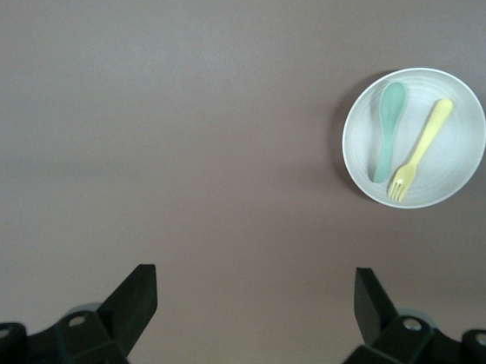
Reaching the fork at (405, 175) means the fingers travel 20cm right, 1cm up and 34cm forward.
The lateral shift required before the jaws line up with the plate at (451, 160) is 27cm right.
Expressed in the hand's own frame, the displacement to the spoon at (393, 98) is 17cm right, 12cm up and 32cm forward.
